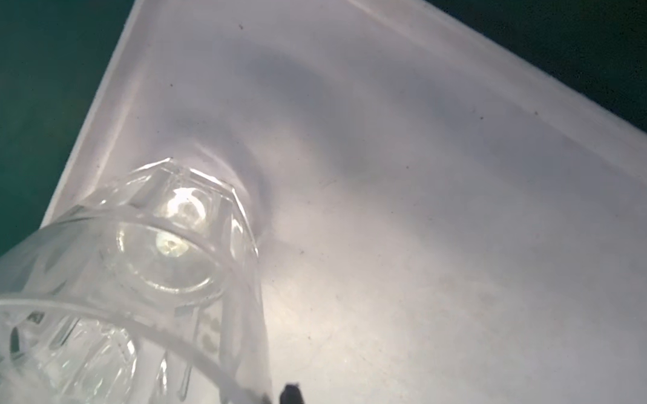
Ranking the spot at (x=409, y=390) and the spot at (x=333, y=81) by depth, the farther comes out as the spot at (x=409, y=390).
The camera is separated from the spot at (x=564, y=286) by 16 centimeters.
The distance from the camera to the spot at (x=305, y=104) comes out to 15 centimeters.
